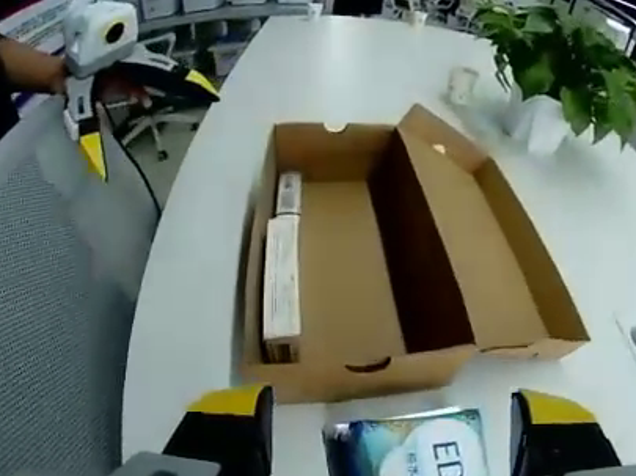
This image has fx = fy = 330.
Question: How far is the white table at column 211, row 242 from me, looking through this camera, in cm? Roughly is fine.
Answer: Maybe 37 cm.

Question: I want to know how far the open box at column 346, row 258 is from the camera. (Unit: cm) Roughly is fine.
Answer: Somewhere near 35 cm.

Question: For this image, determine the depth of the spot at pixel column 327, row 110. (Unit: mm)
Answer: The camera is 594 mm from the spot at pixel column 327, row 110.

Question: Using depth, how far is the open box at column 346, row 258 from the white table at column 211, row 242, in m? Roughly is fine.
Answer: It's about 0.16 m.

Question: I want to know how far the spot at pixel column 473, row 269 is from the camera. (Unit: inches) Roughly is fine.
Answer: 10 in, roughly.

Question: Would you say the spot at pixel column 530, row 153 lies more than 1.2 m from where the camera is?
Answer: Nope.

